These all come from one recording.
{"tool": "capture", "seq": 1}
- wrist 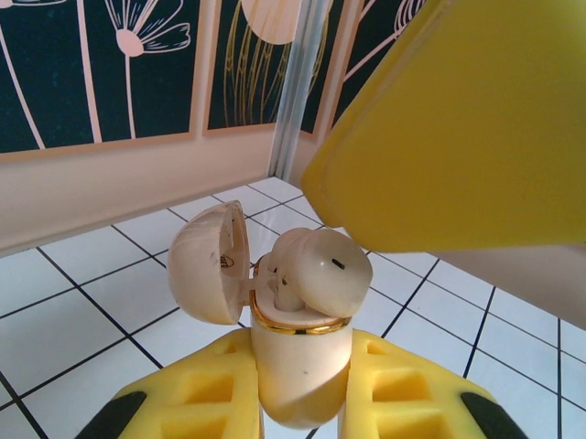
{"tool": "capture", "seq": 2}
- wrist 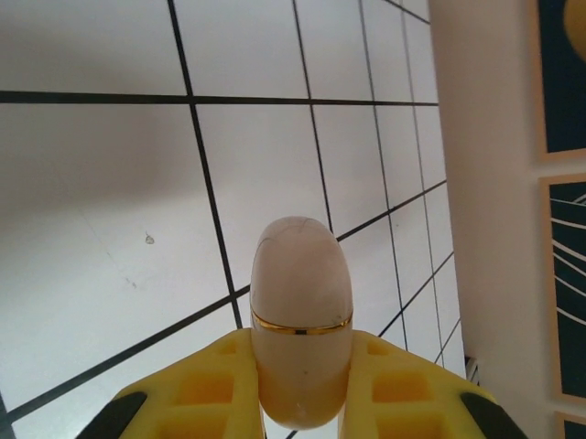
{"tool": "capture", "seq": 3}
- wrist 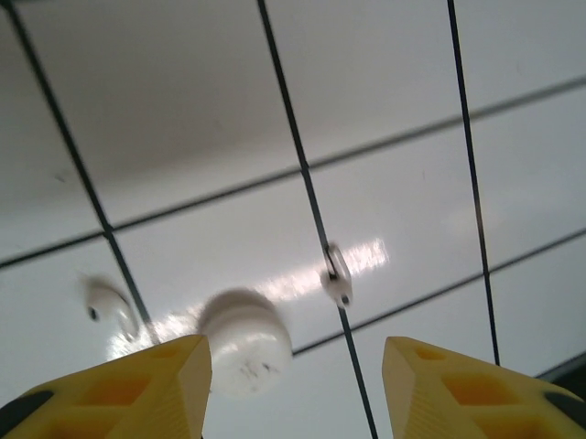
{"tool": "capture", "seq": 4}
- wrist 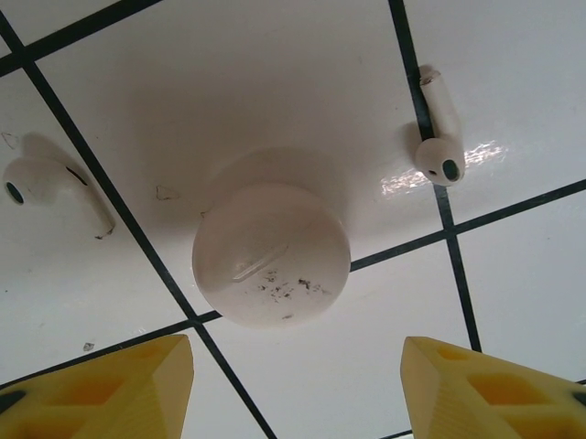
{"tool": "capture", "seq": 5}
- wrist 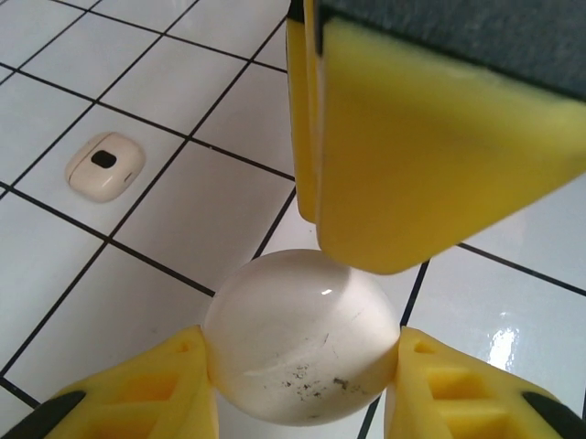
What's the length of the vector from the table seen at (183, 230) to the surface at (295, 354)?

19.2 cm

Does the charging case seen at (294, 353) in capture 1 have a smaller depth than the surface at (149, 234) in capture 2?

Yep

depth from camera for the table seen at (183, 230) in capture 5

25.1 cm

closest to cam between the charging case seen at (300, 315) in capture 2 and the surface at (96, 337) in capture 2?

The charging case seen at (300, 315) in capture 2

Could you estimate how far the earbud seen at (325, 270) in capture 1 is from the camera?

6.5 cm

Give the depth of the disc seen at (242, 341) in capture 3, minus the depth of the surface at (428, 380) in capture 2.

11.2 cm

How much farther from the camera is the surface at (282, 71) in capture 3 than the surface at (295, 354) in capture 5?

9.7 cm

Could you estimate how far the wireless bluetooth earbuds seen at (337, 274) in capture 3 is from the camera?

20.2 cm

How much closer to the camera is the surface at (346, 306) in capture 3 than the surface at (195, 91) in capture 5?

10.3 cm

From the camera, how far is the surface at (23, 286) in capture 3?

16.4 cm

